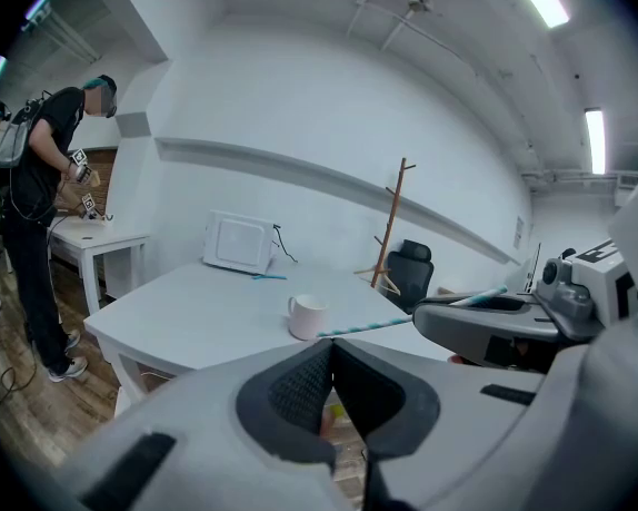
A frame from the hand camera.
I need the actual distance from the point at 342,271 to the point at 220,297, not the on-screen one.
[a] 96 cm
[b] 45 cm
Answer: [a]
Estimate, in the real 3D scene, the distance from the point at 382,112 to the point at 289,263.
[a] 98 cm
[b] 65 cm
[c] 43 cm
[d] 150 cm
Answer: [d]
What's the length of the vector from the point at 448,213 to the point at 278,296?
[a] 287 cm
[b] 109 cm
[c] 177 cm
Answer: [c]
